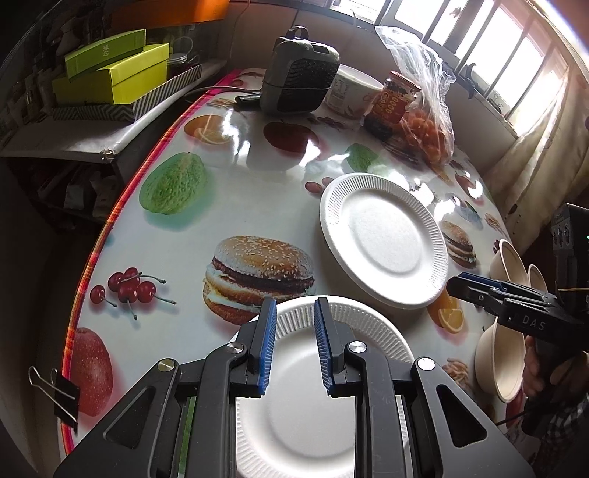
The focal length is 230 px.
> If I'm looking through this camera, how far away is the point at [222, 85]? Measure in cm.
About 35.6 cm
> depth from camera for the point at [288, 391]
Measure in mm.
About 147 mm
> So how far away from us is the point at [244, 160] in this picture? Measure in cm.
About 25.1 cm
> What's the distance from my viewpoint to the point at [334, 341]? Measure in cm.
About 8.3 cm
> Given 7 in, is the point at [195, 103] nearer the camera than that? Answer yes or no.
No
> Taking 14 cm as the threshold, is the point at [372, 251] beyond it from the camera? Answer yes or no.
Yes
